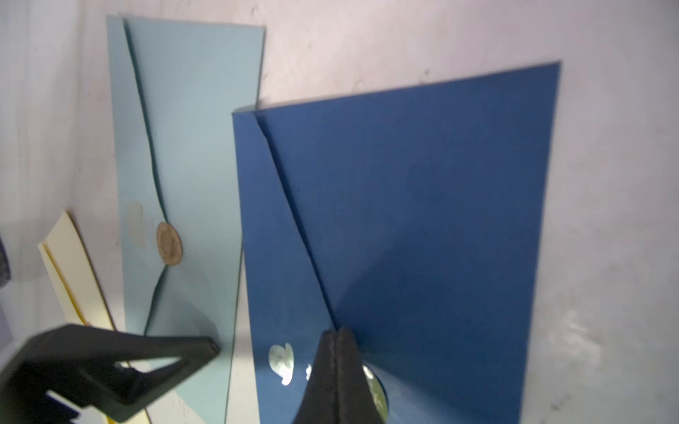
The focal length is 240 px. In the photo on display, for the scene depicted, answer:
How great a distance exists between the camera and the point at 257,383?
130 millimetres

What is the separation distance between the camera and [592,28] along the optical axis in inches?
2.16

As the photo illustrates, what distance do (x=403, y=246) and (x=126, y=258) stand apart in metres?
0.206

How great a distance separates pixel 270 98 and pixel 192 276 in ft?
0.353

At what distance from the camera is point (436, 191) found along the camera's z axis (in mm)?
74

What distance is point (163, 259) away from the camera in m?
0.152

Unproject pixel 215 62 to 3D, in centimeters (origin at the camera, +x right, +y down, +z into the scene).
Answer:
(-5.4, -6.1, 10.7)

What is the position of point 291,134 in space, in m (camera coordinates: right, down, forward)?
(-0.018, -0.027, 0.095)

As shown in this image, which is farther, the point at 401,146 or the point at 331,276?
the point at 331,276

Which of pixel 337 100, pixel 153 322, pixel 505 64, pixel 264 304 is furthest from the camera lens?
pixel 153 322

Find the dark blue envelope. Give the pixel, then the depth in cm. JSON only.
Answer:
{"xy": [423, 221], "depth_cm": 7.7}

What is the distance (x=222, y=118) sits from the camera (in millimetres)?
110

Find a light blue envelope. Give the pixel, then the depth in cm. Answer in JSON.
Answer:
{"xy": [195, 129], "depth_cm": 12.0}

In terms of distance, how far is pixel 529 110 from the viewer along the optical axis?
0.202 feet

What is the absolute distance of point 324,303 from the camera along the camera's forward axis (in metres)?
0.100

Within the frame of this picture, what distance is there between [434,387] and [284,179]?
0.300 feet

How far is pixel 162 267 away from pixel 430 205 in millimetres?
167

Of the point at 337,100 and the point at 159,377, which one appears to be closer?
the point at 337,100

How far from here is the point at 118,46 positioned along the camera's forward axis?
0.141m
